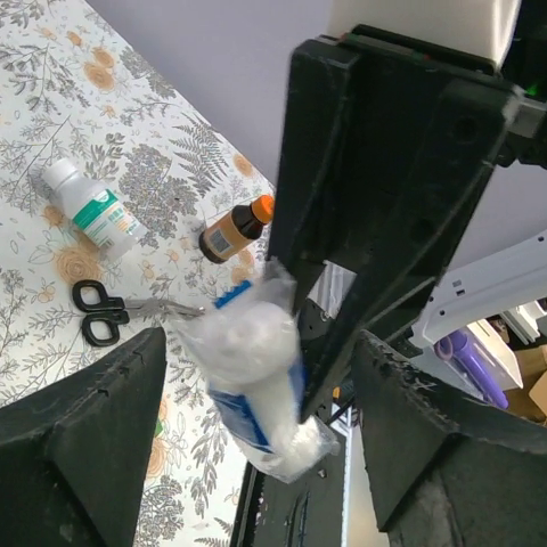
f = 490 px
Would you say my fingertips are to the left of the white bottle @ column 90, row 204? no
Looking at the frame, which way is the white bottle @ column 90, row 204 from the scissors @ column 107, row 312, up or down? up
Does shifting the gripper rightward move it away from the scissors @ column 107, row 312? yes
